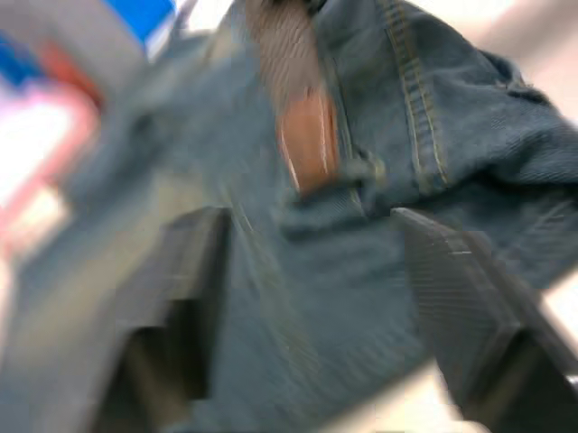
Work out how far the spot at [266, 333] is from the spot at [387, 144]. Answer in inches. 4.0 in
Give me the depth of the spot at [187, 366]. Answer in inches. 2.5 in
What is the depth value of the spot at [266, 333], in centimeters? 14.6 cm
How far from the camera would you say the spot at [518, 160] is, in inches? 4.9 in
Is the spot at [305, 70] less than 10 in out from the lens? yes
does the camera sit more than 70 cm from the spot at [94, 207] no
